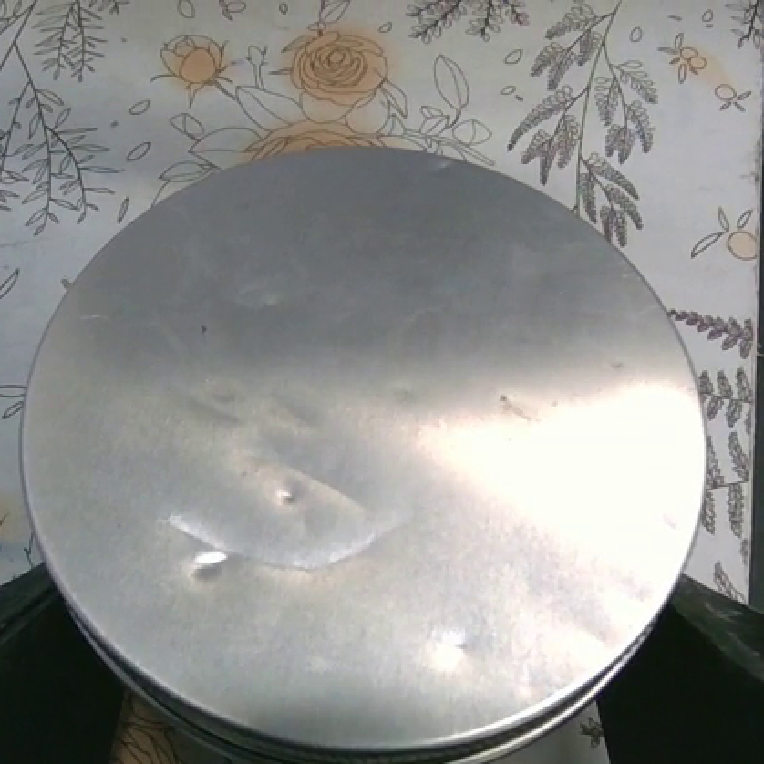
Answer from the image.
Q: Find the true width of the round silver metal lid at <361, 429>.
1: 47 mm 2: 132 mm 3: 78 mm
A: 3: 78 mm
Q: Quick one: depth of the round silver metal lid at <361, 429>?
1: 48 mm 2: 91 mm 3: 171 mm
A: 2: 91 mm
